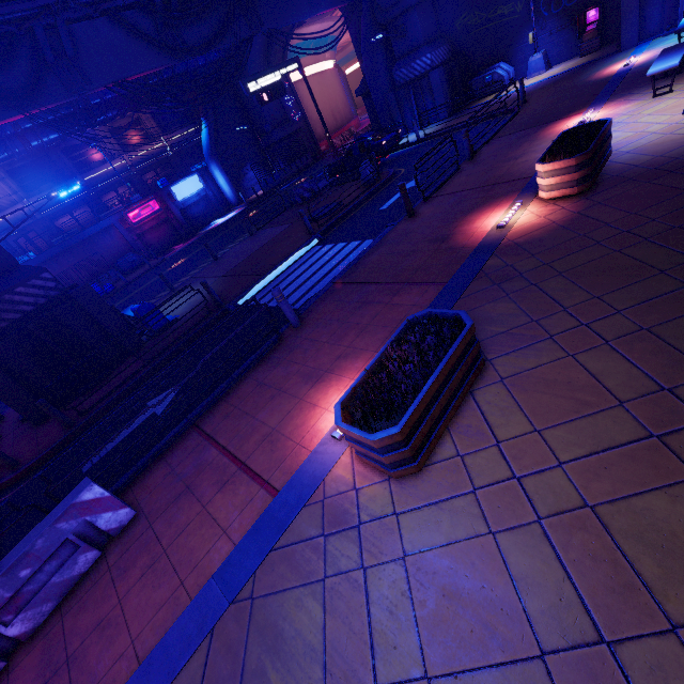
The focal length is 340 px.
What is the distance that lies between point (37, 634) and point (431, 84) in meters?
28.0

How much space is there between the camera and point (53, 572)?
191 inches

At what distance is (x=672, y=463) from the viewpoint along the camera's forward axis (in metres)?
3.06

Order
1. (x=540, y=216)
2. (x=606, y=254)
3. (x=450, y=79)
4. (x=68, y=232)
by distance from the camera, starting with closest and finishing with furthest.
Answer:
(x=606, y=254) → (x=540, y=216) → (x=450, y=79) → (x=68, y=232)

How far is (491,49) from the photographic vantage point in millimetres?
21656

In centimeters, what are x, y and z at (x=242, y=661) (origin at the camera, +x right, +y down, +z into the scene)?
(-97, 310, 332)

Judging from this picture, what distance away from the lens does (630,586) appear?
2.59m

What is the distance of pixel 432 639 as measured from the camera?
2.84 m

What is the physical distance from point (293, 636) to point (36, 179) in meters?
44.4

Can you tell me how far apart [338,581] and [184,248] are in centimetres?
3202

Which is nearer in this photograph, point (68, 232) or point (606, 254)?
point (606, 254)

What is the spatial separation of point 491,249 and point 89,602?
894 cm

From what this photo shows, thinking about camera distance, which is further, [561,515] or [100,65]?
[100,65]

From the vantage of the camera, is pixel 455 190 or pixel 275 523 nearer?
pixel 275 523

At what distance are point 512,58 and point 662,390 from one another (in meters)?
26.4

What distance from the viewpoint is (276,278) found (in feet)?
41.4

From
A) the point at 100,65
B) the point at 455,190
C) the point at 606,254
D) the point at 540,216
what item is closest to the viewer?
the point at 606,254

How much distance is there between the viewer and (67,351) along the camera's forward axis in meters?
11.2

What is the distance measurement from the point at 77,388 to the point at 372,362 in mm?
11622

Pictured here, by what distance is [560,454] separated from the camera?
352cm

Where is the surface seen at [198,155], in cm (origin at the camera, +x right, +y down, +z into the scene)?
(-1755, -2277, 4175)

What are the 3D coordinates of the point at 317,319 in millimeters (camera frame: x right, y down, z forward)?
(-578, -552, 8219)

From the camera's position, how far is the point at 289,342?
26.0 ft
